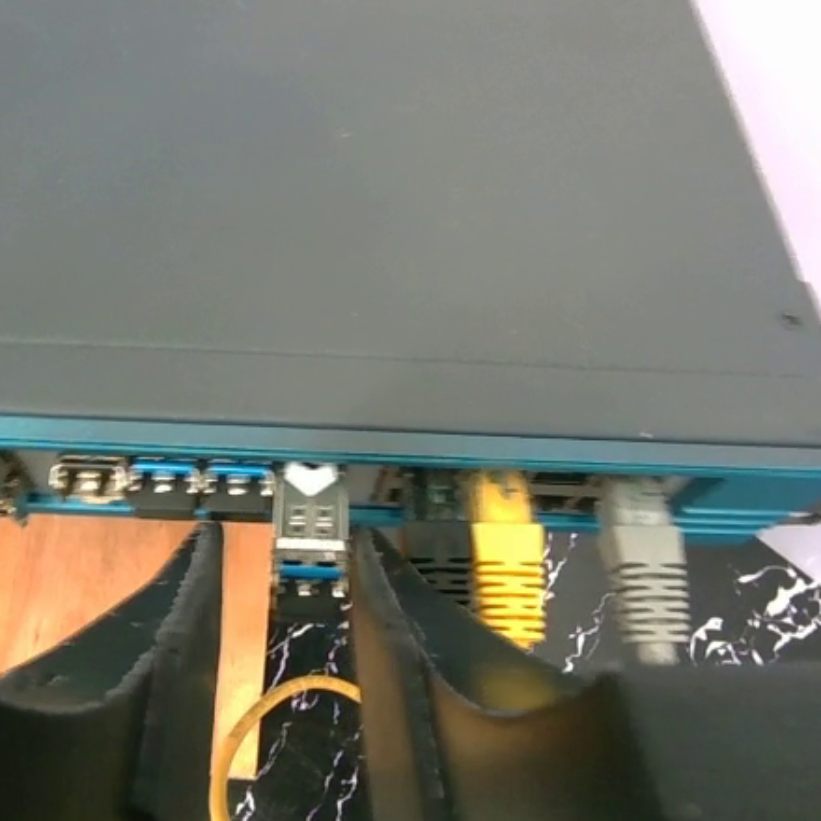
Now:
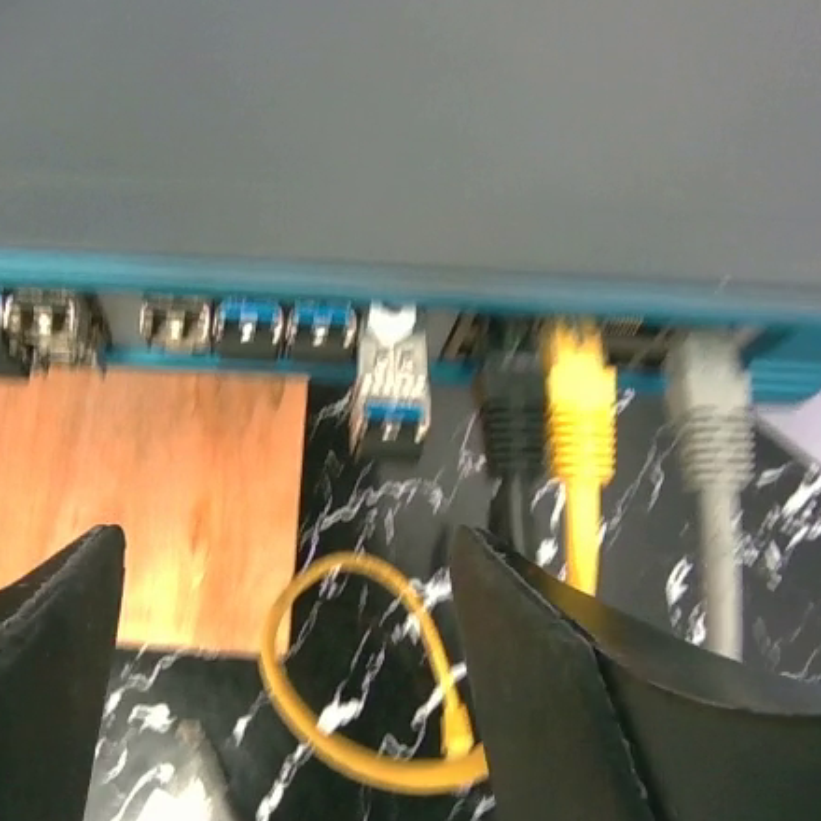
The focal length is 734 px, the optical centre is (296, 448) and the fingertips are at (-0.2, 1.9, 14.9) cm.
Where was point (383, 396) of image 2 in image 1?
[302, 547]
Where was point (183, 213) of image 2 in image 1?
[97, 371]
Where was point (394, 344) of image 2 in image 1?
[313, 496]
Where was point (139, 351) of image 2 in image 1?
[55, 502]
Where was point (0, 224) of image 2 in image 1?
out of view
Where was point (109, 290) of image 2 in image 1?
[21, 449]
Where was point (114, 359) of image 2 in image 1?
[36, 508]
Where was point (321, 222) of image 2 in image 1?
[235, 379]
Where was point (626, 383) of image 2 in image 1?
[562, 528]
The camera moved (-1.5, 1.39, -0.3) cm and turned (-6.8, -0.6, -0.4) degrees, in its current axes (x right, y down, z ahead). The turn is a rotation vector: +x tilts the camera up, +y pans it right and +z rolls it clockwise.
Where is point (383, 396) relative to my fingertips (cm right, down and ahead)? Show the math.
Same point in image 1: (302, 547)
Lens distortion: small
Corrected for the turn = (302, 547) rotated by (6.8, 0.6, 0.4) degrees = (309, 459)
Parallax in x = 309 - 383 = -74 px
Pixels from centre = 309 - 296 = 13 px
Depth = (focal length · move right - pixels from centre · move ahead) / parallax = (734 · (-1.5) - 13 · (-0.3)) / (-74) = (-1101 - (-3.9)) / (-74) = -1097.1 / (-74) = 14.8 cm
Right of the camera = (x - centre x) · depth / focal length = (383 - 296) · 14.8 / 734 = 1.8 cm
Down from the camera = (y - centre y) · depth / focal length = (396 - 448) · 14.8 / 734 = -1.0 cm
From the fingertips = (right, down, depth) - fingertips = (1.8, -1.0, 14.8) - (-0.2, 1.9, 14.9) = (2.0, -2.9, -0.1) cm
Between the fingers? no
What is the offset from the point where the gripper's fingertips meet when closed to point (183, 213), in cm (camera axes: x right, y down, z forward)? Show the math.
Same point in image 1: (97, 371)
Lens distortion: small
Corrected for the turn = (97, 371) rotated by (6.8, 0.6, 0.4) degrees = (102, 280)
Parallax in x = 102 - 183 = -81 px
Pixels from centre = 102 - 296 = -194 px
Depth = (focal length · move right - pixels from centre · move ahead) / parallax = (734 · (-1.5) - (-194) · (-0.3)) / (-81) = (-1101 - 58.2) / (-81) = -1159.2 / (-81) = 14.3 cm
Right of the camera = (x - centre x) · depth / focal length = (183 - 296) · 14.3 / 734 = -2.2 cm
Down from the camera = (y - centre y) · depth / focal length = (213 - 448) · 14.3 / 734 = -4.6 cm
From the fingertips = (right, down, depth) - fingertips = (-2.2, -4.6, 14.3) - (-0.2, 1.9, 14.9) = (-2.0, -6.5, -0.6) cm
Between the fingers? no
